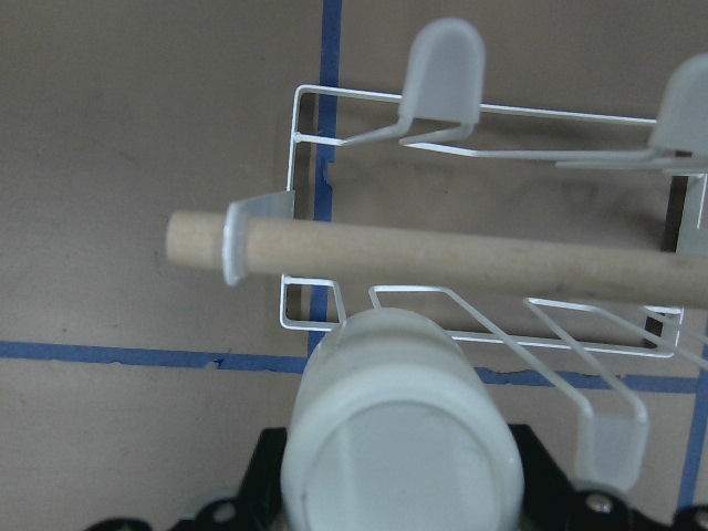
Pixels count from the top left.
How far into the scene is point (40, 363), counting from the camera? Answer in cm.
about 30.0 cm
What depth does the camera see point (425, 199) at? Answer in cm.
about 28.9 cm
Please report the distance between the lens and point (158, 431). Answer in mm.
about 308 mm
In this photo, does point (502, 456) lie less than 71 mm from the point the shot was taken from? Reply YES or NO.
NO
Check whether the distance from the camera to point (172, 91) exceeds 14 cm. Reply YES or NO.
YES
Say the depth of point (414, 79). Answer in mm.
about 129 mm
